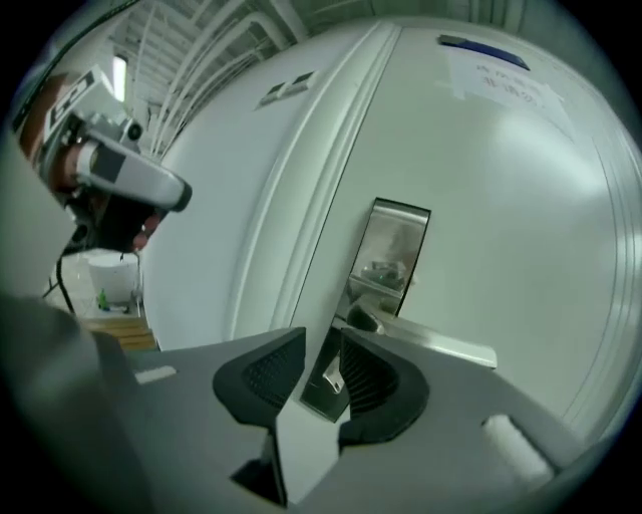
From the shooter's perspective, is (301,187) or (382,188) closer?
(382,188)

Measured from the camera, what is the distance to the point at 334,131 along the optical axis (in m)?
0.208

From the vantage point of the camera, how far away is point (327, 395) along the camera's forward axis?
0.168m

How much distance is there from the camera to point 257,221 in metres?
0.225

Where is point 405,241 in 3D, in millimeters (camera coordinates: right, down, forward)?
(90, -15, 153)

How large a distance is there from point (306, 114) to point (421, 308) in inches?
13.66

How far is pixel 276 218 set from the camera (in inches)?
8.69

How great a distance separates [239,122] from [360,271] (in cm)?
58.3

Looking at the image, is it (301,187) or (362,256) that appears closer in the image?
(362,256)

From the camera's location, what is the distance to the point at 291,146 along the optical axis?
0.217 m

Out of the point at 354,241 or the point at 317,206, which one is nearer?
the point at 354,241

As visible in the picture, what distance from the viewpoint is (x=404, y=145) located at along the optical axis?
0.552 ft

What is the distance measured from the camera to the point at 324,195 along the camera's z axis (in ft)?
0.687

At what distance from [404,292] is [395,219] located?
82 millimetres

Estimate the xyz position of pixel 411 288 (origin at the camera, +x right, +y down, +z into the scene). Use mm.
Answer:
(99, 37, 153)

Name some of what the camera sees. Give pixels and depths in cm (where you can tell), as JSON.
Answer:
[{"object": "plate", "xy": [386, 260], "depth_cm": 16.0}, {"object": "small silver key", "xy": [329, 378]}, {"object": "handle", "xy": [434, 343]}]

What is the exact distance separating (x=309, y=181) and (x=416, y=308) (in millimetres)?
221

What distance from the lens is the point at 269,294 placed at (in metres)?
0.221
